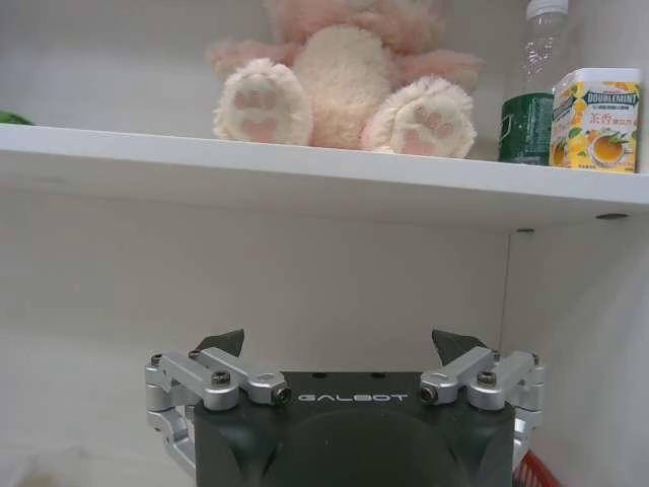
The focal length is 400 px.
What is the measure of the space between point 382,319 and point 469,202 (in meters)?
0.23

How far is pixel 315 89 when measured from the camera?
13.25 inches

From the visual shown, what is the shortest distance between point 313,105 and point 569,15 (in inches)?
10.43

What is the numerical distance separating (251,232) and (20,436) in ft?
1.27

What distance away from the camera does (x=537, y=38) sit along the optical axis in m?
0.34

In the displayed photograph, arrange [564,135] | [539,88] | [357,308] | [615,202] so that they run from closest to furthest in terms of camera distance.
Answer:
[615,202] → [564,135] → [539,88] → [357,308]

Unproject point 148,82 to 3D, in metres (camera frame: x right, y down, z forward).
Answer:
(-0.213, -0.206, 0.493)

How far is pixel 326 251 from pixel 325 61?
21.4 cm

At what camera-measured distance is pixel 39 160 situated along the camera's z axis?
28.6cm

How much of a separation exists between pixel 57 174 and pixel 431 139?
0.31 meters

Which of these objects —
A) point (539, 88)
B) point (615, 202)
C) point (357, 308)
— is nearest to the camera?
point (615, 202)

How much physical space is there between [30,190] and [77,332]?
0.622 feet

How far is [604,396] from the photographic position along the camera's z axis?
27.6cm

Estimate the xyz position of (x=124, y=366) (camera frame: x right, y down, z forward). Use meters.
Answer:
(-0.243, 0.149, 0.491)

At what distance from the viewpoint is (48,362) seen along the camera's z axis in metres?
0.50

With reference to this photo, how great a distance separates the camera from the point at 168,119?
0.49 metres

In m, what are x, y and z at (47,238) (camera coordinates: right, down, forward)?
(-0.346, -0.011, 0.500)

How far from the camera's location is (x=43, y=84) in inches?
19.81

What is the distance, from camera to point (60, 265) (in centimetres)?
49.9

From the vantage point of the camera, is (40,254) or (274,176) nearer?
(274,176)

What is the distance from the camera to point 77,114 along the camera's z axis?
499 millimetres

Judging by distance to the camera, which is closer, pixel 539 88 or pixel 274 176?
pixel 274 176

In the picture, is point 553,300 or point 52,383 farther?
point 52,383
